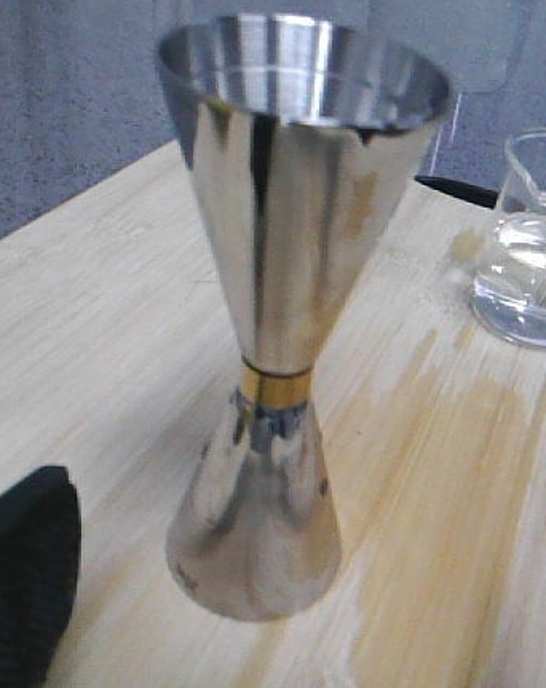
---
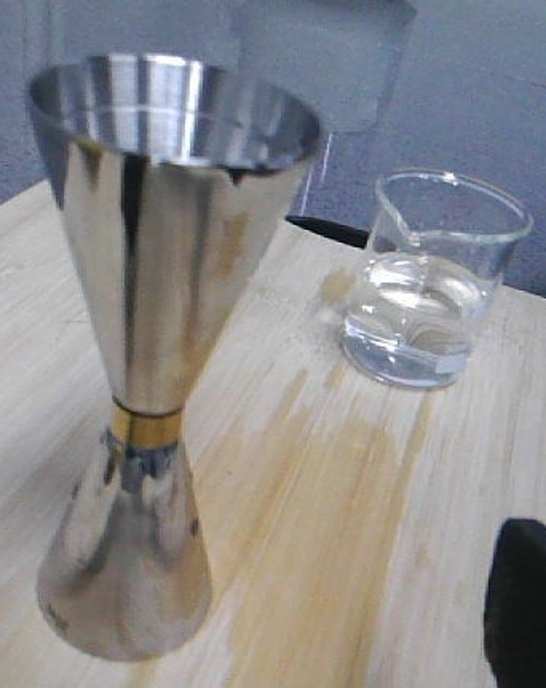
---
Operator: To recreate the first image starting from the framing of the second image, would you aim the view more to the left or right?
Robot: Left.
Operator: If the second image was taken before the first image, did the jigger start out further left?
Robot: Yes.
